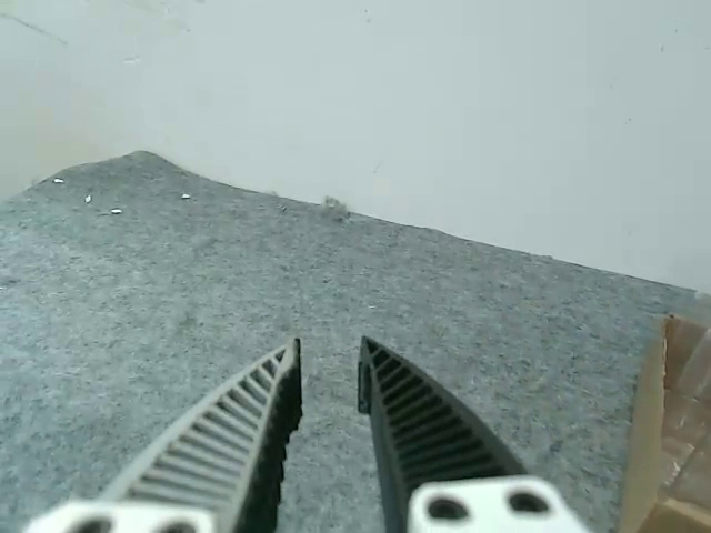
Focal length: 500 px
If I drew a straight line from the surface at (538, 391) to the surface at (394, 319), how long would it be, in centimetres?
9.8
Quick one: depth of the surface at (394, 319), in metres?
0.334
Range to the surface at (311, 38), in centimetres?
40.6
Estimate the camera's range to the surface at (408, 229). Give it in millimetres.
436
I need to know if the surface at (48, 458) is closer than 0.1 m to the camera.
nope
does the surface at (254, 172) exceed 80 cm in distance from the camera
nope
